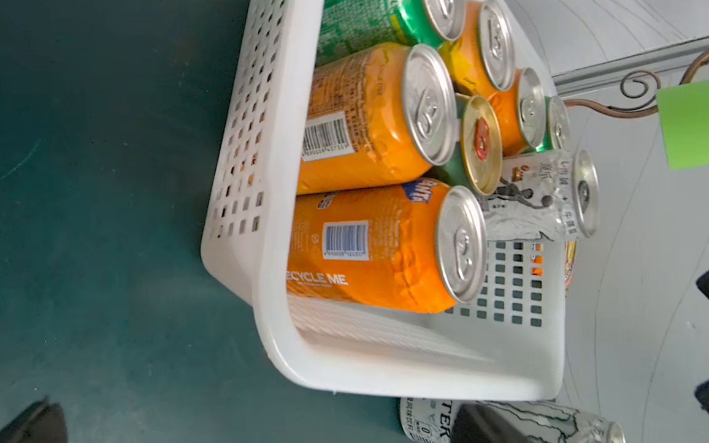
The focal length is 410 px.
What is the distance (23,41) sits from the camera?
0.155 m

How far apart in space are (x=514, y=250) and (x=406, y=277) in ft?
0.794

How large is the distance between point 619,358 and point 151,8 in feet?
2.704

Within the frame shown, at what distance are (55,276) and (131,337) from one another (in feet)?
0.160

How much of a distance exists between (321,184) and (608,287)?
2.341 feet

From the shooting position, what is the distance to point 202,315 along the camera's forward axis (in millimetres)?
230

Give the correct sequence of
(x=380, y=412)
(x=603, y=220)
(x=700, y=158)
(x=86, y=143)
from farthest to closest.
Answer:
1. (x=603, y=220)
2. (x=700, y=158)
3. (x=380, y=412)
4. (x=86, y=143)

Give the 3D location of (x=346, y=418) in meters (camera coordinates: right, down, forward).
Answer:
(-0.010, 0.141, 0.334)

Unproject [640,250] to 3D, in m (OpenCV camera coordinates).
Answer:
(0.435, 0.039, 0.781)

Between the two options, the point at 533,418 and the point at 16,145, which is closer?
the point at 16,145

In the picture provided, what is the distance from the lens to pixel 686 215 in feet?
2.493

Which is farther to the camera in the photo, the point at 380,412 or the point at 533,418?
the point at 380,412

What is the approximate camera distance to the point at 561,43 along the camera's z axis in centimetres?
76.4

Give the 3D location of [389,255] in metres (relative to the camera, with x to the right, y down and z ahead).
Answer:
(0.014, 0.015, 0.208)

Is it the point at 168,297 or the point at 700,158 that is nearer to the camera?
the point at 168,297

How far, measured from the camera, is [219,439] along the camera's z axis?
0.778ft

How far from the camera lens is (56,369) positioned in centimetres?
16.6

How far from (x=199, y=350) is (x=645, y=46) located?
2.772 feet

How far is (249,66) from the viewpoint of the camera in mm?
230

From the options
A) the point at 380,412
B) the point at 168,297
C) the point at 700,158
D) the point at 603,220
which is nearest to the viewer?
the point at 168,297

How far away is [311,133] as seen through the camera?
0.205m

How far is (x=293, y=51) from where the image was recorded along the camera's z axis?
0.153 meters

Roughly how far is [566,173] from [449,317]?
18.3cm
